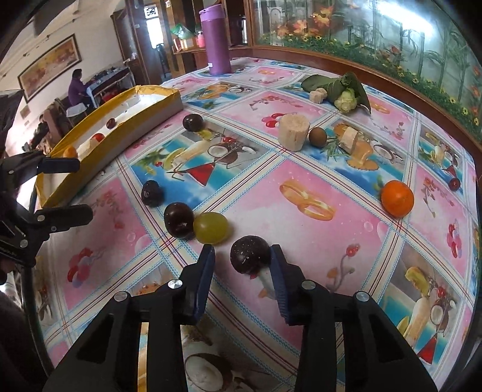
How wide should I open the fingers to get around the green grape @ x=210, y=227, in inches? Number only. 1.0
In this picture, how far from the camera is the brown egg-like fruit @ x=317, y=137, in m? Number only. 0.179
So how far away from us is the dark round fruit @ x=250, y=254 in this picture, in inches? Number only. 4.3
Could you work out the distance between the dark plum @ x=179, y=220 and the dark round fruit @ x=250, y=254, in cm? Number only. 5.5
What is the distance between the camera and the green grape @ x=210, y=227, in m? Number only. 0.124
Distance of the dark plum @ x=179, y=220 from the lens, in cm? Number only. 12.6
